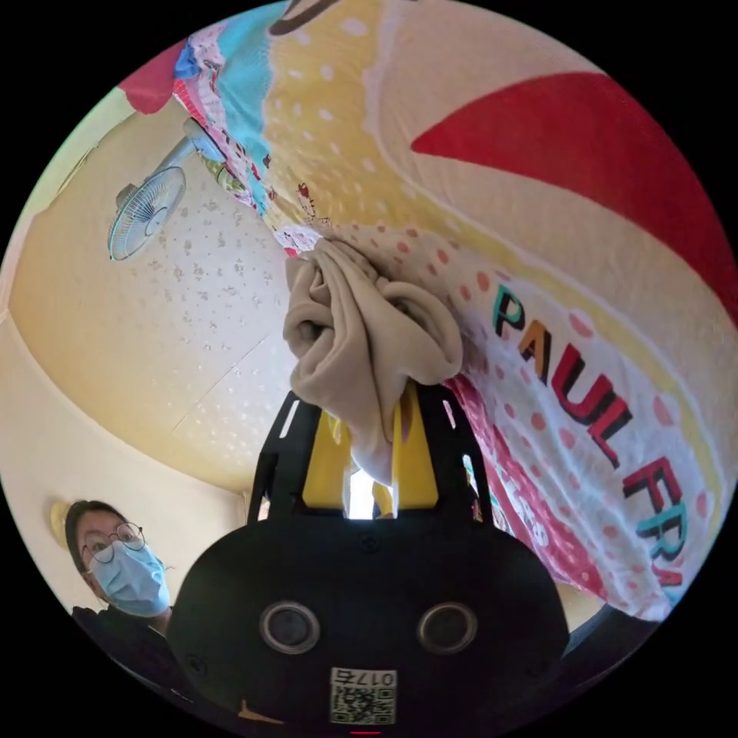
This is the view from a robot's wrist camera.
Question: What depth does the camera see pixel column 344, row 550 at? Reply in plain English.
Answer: Close to 1.7 inches.

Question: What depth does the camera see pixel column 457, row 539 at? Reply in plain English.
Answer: Close to 1.7 inches.

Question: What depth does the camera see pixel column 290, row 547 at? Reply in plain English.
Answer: Close to 1.7 inches.

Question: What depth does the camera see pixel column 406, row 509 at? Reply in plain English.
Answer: Close to 2.4 inches.

